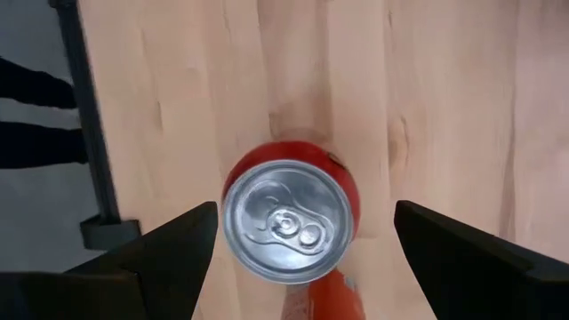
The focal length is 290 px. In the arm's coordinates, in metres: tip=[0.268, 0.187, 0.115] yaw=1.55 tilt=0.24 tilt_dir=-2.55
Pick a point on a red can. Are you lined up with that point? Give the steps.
Red can: at (289, 223)
Going straight down, the gripper lands at: (311, 205)
Error right in the picture: about -0.009 m
Error up in the picture: about -0.008 m
Picture right, in the arm's axes = (cos(yaw), sin(yaw)) = (cos(1.55), sin(1.55)) = (0.021, 1.000)
Picture up, in the arm's axes = (-sin(yaw), cos(yaw)) = (-1.000, 0.021)
Move = error right * picture right + error up * picture up = -0.009 * (0.021, 1.000) + (-0.008) * (-1.000, 0.021) = (0.008, -0.009) m
Target = tip + move = (0.268, 0.187) + (0.008, -0.009) = (0.276, 0.178) m
Length of the move = sqrt(0.008^2 + (-0.009)^2) = 0.012 m
Lined up (within 0.02 m)? 0.012 < 0.02, so yes
